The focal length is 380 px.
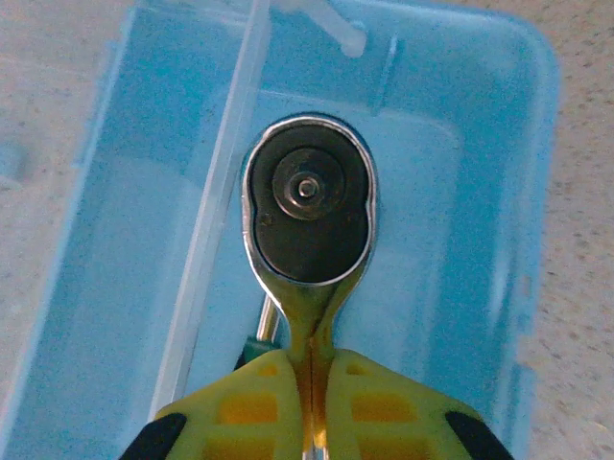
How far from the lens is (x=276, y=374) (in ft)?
0.26

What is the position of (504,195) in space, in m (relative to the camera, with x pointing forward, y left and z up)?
(0.138, -0.072, 0.014)

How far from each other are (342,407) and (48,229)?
20.1 centimetres

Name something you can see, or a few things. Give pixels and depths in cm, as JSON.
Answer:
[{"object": "steel ratchet wrench", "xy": [307, 216], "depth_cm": 8.0}]

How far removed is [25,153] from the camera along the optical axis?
206 millimetres

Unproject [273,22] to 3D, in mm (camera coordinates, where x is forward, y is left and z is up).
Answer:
(164, 15, 93)

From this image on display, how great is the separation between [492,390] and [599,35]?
0.672ft

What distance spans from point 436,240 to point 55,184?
206mm

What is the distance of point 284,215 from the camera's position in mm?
80

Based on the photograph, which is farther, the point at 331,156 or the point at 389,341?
the point at 389,341

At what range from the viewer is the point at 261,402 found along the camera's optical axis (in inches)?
2.75

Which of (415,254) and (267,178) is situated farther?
(415,254)

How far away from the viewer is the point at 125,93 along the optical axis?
0.14 metres

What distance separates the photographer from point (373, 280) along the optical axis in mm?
189

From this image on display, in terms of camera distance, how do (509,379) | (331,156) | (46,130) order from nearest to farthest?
(331,156) → (509,379) → (46,130)

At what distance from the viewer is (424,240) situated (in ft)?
0.63

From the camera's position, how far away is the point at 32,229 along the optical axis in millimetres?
200

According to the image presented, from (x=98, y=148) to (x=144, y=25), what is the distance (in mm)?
51
